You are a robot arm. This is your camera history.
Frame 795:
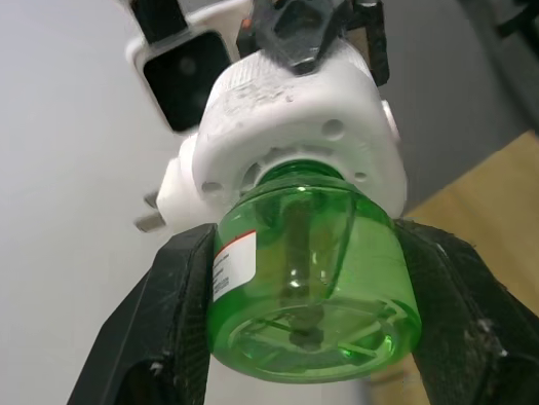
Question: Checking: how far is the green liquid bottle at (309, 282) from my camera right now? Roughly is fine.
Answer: about 7 centimetres

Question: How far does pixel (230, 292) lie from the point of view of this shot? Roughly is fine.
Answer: about 7 centimetres

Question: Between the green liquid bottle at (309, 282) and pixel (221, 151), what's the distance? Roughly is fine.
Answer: about 4 centimetres

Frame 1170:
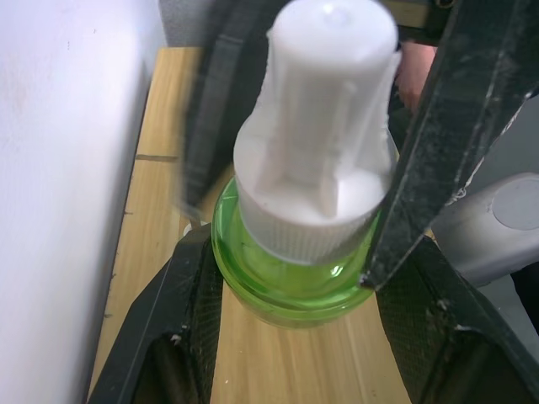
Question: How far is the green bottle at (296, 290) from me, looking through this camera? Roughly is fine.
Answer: about 7 centimetres

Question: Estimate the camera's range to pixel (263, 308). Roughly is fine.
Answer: about 7 centimetres

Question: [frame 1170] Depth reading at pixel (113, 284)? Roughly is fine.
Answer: about 26 centimetres

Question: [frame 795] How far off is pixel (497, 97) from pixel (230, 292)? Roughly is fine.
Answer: about 93 centimetres

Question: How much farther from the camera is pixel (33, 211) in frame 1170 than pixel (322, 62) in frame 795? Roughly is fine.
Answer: 10 centimetres

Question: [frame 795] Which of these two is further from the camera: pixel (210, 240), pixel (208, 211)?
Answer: pixel (208, 211)

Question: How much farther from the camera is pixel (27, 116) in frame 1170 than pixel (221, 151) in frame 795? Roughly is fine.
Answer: 11 centimetres

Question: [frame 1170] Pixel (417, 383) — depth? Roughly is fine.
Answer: about 7 centimetres

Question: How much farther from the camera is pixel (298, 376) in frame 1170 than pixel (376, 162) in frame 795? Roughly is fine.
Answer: 12 centimetres

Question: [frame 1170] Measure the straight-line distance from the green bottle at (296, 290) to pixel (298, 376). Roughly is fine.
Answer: about 18 centimetres

